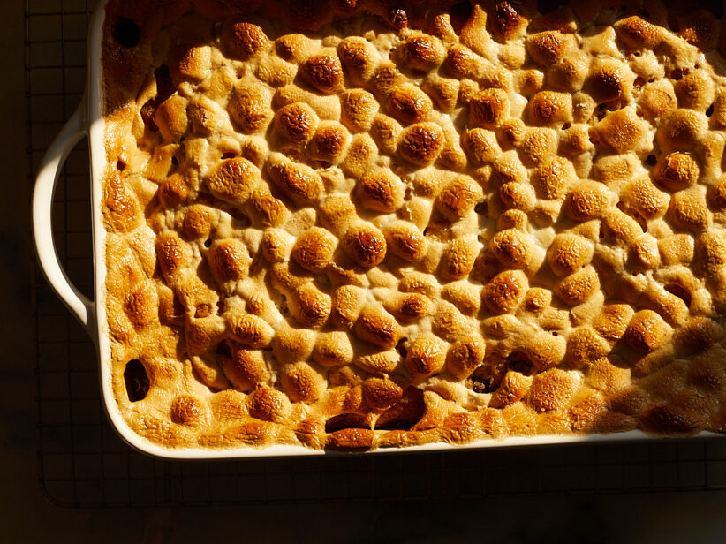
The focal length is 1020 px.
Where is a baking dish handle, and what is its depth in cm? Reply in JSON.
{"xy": [46, 208], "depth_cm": 47.9}
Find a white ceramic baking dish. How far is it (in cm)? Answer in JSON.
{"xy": [95, 132], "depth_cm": 48.1}
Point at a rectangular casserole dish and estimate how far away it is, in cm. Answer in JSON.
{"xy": [560, 297], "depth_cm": 48.7}
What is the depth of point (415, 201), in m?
0.490
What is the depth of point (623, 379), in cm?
48.4
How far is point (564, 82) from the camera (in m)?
0.491
